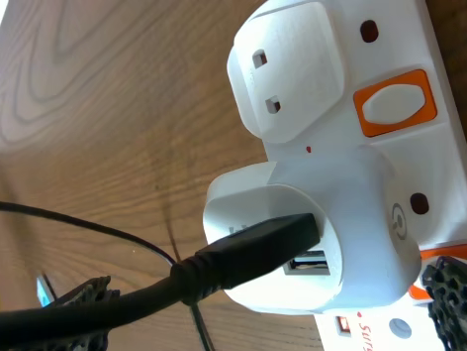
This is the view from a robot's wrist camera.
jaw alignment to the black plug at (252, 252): 0.0 in to the left, then 1.2 in up
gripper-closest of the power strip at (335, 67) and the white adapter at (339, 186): the white adapter
